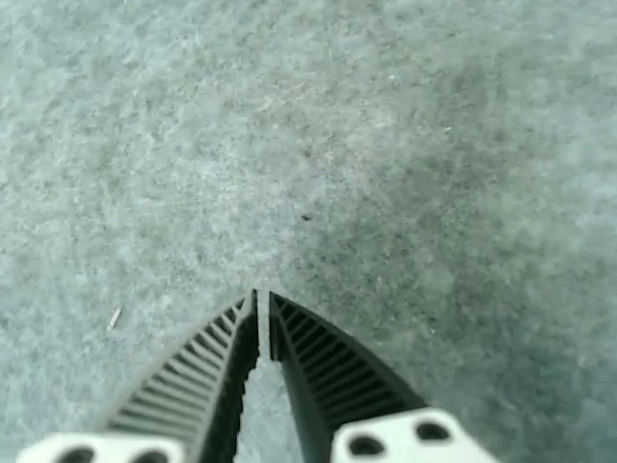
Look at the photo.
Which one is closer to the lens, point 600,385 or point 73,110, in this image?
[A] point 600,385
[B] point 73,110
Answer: A
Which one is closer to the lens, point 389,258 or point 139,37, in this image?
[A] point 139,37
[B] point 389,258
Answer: B
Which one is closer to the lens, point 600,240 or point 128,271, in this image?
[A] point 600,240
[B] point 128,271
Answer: A
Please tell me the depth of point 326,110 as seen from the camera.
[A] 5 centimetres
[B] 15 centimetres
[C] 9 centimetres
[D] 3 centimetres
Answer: B
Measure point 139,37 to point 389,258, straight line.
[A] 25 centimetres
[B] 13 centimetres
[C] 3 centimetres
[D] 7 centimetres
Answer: B
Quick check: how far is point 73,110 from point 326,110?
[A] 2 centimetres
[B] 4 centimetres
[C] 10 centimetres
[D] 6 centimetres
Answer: C
